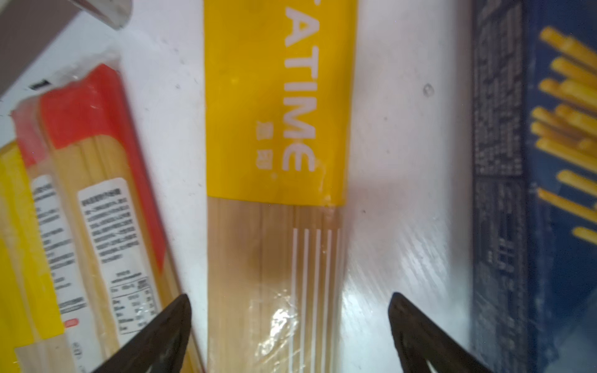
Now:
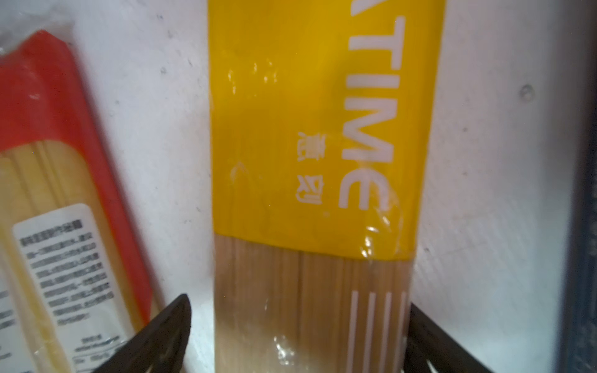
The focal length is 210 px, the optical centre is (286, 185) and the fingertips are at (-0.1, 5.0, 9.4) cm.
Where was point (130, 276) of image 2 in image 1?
[150, 231]
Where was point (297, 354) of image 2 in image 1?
[260, 280]
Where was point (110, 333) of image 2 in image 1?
[135, 270]
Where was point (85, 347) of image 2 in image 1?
[118, 280]
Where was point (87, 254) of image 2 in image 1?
[123, 212]
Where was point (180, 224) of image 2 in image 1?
[187, 196]
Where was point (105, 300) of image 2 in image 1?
[133, 246]
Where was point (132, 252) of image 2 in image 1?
[152, 215]
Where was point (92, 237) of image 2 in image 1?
[126, 201]
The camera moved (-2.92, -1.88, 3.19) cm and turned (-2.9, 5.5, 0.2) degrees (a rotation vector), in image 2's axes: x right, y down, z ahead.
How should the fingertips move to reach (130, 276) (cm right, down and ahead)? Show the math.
Match in image 1: (150, 231)
Lens distortion: small
With the camera's turn undone = (150, 231) rotated by (2.9, -5.5, -0.2) degrees = (121, 223)
Parallax in y = 223 - 276 = -53 px
Pixels from centre = 223 - 185 = 38 px
Depth = (focal length * move down - pixels from centre * move ahead) / parallax = (210 * (-1.88) - 38 * 3.19) / (-53) = (-394.8 - 121.22) / (-53) = -516.02 / (-53) = 9.7 cm
Right of the camera: about -7.2 cm
Down from the camera: about 4.0 cm
From the fingertips = (right, down, depth) - fingertips = (-7.2, 4.0, 9.7) - (-0.1, 5.0, 9.4) = (-7.1, -1.0, 0.3) cm
Between the fingers? no
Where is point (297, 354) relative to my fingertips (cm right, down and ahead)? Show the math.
Match in image 1: (260, 280)
Lens distortion: small
With the camera's turn undone = (260, 280) rotated by (2.9, -5.5, -0.2) degrees = (240, 269)
Parallax in y = 269 - 354 = -85 px
Pixels from centre = 269 - 185 = 84 px
Depth = (focal length * move down - pixels from centre * move ahead) / parallax = (210 * (-1.88) - 84 * 3.19) / (-85) = (-394.8 - 267.96) / (-85) = -662.76 / (-85) = 7.8 cm
Right of the camera: about 0.5 cm
Down from the camera: about 5.9 cm
From the fingertips = (right, down, depth) - fingertips = (0.5, 5.9, 7.8) - (-0.1, 5.0, 9.4) = (0.6, 0.9, -1.6) cm
Between the fingers? yes
